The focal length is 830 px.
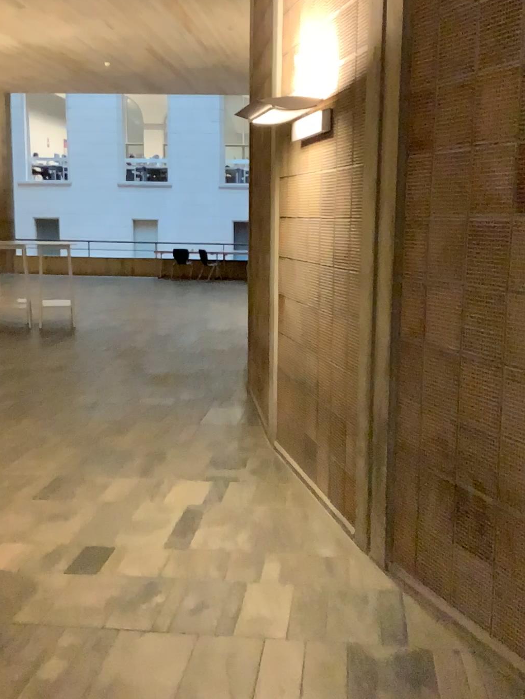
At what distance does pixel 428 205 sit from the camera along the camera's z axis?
3250 mm

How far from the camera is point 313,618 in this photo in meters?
3.25

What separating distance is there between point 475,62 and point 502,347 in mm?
1024

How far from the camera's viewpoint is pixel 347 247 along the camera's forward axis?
4.05m

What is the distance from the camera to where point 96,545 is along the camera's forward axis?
3.91 metres

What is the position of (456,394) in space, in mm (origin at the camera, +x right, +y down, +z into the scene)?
(735, 170, 3123)

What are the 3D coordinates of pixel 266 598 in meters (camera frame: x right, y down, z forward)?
(0.02, 1.03, 3.41)

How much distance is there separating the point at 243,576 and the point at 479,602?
41.7 inches

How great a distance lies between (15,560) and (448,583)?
190 cm

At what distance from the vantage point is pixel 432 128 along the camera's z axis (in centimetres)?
320

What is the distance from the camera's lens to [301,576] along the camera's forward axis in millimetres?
3633

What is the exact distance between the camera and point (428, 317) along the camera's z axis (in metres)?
3.28

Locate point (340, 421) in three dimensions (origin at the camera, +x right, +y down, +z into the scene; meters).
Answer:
(0.40, 0.37, 4.20)

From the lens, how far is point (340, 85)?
3.95m

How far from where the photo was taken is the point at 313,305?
15.2 feet

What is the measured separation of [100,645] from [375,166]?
2289 millimetres
